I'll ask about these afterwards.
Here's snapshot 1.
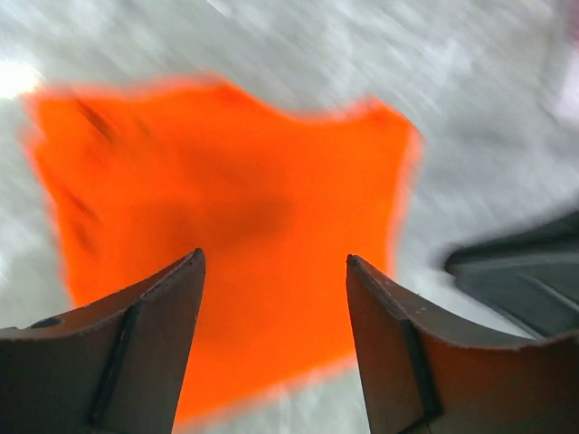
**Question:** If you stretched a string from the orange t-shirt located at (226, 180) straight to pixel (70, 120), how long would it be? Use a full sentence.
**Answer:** Between the orange t-shirt located at (226, 180) and pixel (70, 120), the distance is 3.4 inches.

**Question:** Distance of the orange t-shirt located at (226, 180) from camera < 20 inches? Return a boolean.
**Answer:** True

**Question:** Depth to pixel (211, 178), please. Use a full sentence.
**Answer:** The distance between the camera and pixel (211, 178) comes out to 8.4 inches.

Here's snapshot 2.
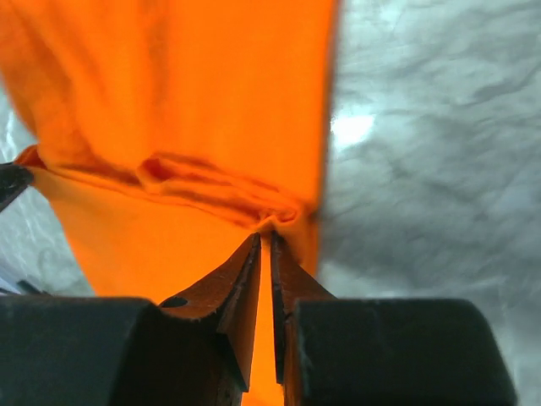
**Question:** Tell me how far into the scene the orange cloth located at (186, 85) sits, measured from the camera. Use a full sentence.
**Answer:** By my estimate, the orange cloth located at (186, 85) is 5.4 inches from the camera.

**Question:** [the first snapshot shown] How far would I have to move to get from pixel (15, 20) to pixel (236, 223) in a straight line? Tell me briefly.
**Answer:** Going straight from pixel (15, 20) to pixel (236, 223) covers 5.7 inches.

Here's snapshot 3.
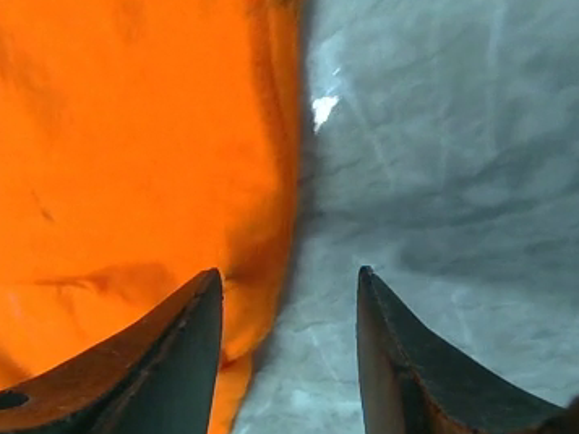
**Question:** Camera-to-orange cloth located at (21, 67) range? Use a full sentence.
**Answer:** From the viewpoint of this photo, the orange cloth located at (21, 67) is 6.6 inches away.

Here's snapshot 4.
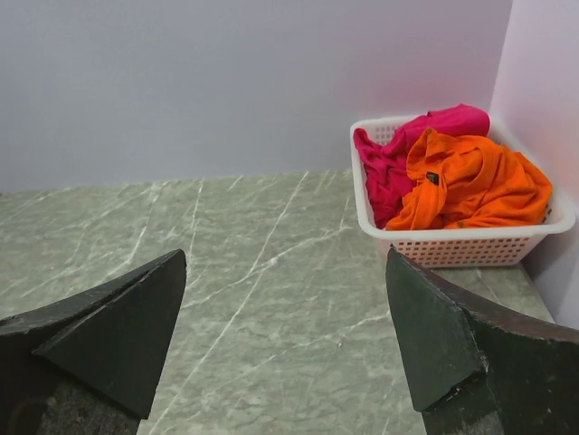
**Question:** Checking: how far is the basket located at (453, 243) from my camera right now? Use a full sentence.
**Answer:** The basket located at (453, 243) has a depth from the camera of 18.1 inches.

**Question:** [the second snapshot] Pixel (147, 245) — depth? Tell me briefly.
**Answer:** In camera coordinates, pixel (147, 245) has a depth of 8.2 inches.

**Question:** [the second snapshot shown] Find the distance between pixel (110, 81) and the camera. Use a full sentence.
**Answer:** By my estimate, pixel (110, 81) is 6.4 inches from the camera.

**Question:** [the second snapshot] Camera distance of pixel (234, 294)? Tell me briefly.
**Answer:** The camera depth at pixel (234, 294) is 3.7 inches.

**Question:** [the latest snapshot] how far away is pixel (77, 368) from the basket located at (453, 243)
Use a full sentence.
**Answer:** A straight line from the basket located at (453, 243) to pixel (77, 368) would be 18.0 inches long.

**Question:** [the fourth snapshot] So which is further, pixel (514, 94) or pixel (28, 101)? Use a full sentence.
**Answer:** In terms of distance to the camera, between pixel (514, 94) and pixel (28, 101) the larger belongs to pixel (28, 101).

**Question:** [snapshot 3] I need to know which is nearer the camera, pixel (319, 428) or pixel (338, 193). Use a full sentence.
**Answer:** For pixel (319, 428) versus pixel (338, 193), closer to the camera is pixel (338, 193).

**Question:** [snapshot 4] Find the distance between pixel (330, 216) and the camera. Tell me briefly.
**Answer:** Pixel (330, 216) sits 25.8 inches from the camera.

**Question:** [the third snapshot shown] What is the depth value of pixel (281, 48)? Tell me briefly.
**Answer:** In camera coordinates, pixel (281, 48) has a depth of 5.4 inches.

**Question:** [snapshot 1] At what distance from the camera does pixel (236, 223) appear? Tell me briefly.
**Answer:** Pixel (236, 223) has a depth from the camera of 8.8 inches.

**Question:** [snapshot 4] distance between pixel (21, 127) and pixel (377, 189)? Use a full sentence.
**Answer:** A string stretched from pixel (21, 127) to pixel (377, 189) would measure 31.2 inches.

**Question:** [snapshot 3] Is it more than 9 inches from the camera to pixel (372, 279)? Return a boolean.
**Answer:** False

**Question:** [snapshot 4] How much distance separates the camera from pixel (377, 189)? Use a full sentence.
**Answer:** Seen from the camera, pixel (377, 189) lies at a depth of 22.1 inches.

